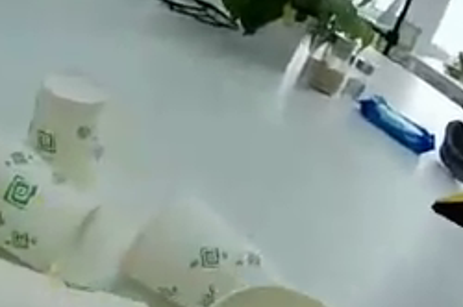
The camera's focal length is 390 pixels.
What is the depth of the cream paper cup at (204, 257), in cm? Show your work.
Physical span ~ 5.6 cm
Opposite edges: (169, 300), (230, 228)
Span in the image = sqrt((230 - 169)**2 + (300 - 228)**2) = 94 px
Depth = focal length * physical span / span in the image = 390 * 5.6 / 94 = 23.2 cm
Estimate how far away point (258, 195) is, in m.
0.39
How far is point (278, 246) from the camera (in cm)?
32.9
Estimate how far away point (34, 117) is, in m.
0.27
